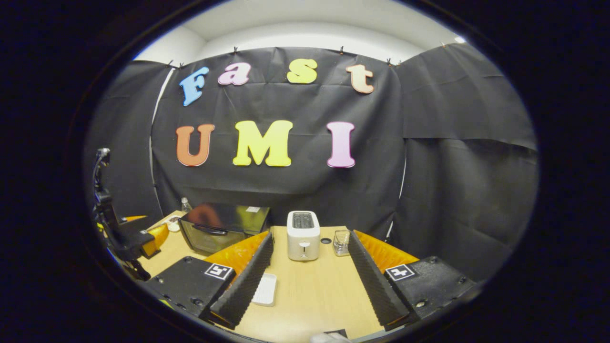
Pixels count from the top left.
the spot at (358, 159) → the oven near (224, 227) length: 784 millimeters.
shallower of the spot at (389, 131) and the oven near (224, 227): The oven near (224, 227).
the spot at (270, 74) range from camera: 778 millimeters.
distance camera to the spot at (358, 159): 866 millimeters.
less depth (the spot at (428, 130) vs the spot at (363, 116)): The spot at (428, 130).
